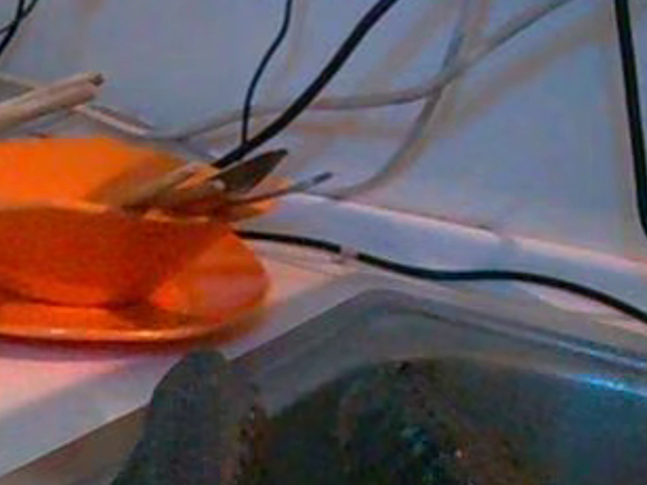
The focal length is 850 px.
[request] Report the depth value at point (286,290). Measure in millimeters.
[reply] 473 millimeters
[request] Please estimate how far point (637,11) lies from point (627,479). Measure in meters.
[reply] 0.244 meters
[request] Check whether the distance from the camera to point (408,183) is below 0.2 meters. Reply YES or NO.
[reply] NO
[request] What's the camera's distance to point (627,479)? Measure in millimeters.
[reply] 414 millimeters
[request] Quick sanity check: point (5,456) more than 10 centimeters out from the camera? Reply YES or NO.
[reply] YES
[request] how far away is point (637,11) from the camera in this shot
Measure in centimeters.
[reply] 47.1 centimeters
